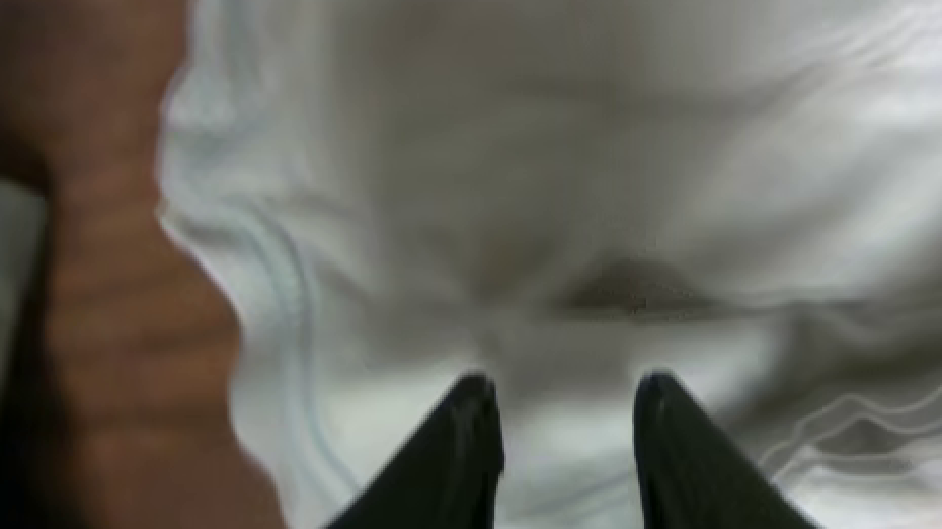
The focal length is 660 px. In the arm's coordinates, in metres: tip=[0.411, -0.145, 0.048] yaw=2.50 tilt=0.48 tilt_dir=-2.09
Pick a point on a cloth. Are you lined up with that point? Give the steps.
Cloth: pixel (618, 118)
Going straight down, the gripper lands at: (578, 327)
Error right in the picture: about 0.009 m
Error up in the picture: about 0.047 m
Picture right, in the arm's axes = (cos(yaw), sin(yaw)) = (cos(2.50), sin(2.50)) = (-0.801, 0.598)
Picture up, in the arm's axes = (-sin(yaw), cos(yaw)) = (-0.598, -0.801)
Move = error right * picture right + error up * picture up = 0.009 * (-0.801, 0.598) + 0.047 * (-0.598, -0.801) = (-0.035, -0.032) m
Target = tip + move = (0.411, -0.145) + (-0.035, -0.032) = (0.376, -0.177) m
Length of the move = sqrt((-0.035)^2 + (-0.032)^2) = 0.047 m
Lined up (within 0.02 m)? 0.047 >= 0.02, so no
